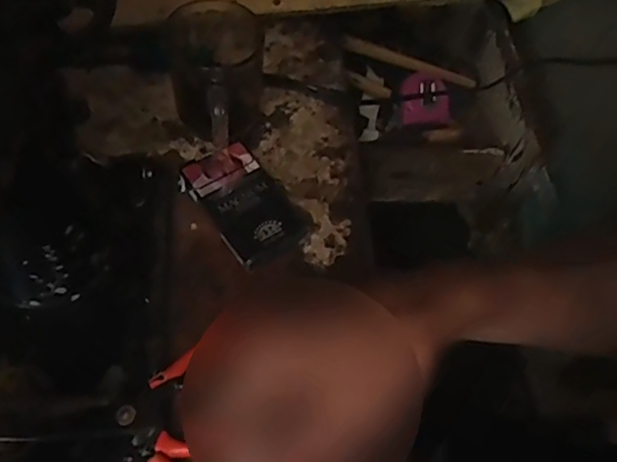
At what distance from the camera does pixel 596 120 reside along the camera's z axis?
62.3cm

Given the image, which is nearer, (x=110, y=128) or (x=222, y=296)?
(x=222, y=296)

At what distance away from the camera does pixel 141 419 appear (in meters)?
0.349

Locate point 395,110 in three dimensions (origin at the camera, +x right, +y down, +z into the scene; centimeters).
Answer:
(9.2, -12.7, 61.1)

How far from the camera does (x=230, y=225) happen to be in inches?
16.31

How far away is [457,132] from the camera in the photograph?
610mm

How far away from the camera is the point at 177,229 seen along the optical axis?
428 millimetres

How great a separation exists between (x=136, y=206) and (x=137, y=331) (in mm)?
98

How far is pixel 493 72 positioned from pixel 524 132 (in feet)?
0.405

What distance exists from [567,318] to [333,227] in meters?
0.180

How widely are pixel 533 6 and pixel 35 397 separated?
58.2cm

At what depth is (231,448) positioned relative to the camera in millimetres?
263

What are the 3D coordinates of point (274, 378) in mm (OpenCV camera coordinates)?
(-15, 68, 266)

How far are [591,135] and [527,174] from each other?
0.136 m

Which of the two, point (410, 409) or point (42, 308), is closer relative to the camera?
point (410, 409)

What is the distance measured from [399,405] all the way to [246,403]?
0.229 feet

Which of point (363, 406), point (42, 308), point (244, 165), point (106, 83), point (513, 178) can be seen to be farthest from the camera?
point (513, 178)

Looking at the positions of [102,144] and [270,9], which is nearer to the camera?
[102,144]

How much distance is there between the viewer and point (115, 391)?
14.20 inches

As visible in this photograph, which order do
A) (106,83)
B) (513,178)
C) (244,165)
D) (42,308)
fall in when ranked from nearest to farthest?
(42,308) < (244,165) < (106,83) < (513,178)

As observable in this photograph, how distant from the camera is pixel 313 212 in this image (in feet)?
1.447

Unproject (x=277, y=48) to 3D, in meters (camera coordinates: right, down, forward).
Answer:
(-0.028, -0.165, 0.523)

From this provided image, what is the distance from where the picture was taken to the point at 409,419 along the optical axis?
0.873ft
